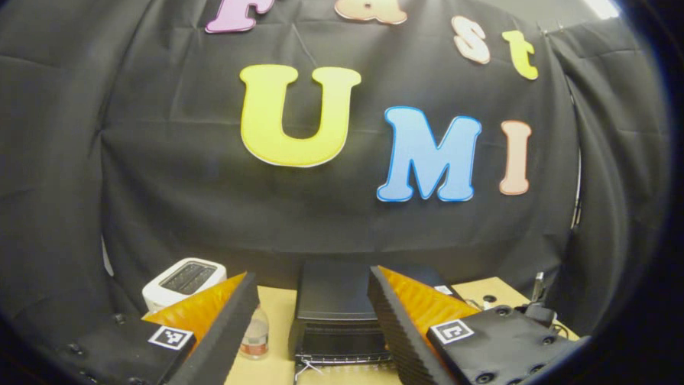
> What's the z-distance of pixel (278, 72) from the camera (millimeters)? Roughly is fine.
607
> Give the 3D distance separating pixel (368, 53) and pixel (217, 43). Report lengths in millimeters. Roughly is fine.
491
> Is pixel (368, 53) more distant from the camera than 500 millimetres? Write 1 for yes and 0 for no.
1
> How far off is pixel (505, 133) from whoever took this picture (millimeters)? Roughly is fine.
722
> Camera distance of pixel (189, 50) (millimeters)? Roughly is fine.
553
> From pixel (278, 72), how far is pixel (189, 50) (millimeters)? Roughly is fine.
347
